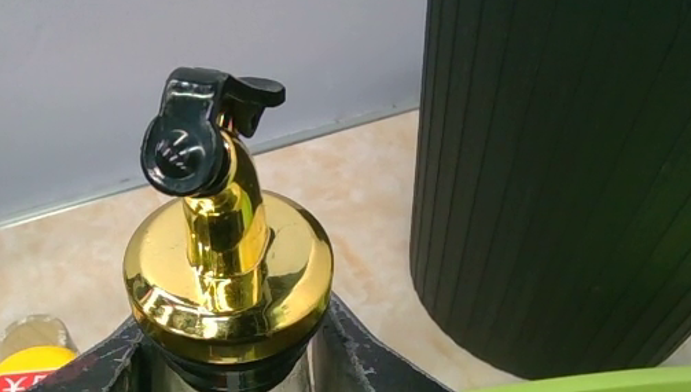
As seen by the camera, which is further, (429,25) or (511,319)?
(511,319)

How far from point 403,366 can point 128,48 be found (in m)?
0.477

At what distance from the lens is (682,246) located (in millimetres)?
286

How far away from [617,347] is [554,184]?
125mm

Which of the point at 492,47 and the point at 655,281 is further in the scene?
the point at 655,281

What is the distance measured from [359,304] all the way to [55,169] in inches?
12.70

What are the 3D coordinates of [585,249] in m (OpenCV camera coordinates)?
(0.112, 0.026, 0.296)

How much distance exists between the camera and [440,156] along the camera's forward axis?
339 mm

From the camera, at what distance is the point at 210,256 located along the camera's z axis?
87 millimetres

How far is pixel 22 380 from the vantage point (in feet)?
0.496

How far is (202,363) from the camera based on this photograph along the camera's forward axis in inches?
3.54

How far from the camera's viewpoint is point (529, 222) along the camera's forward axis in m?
0.302

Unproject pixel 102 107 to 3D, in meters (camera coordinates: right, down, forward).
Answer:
(-0.222, -0.081, 0.522)

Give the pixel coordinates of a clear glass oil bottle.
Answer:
(231, 288)

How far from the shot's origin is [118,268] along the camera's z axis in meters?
0.430

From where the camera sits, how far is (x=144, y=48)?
0.509m

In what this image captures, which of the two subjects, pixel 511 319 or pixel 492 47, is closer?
pixel 492 47

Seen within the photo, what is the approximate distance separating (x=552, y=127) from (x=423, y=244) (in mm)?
150
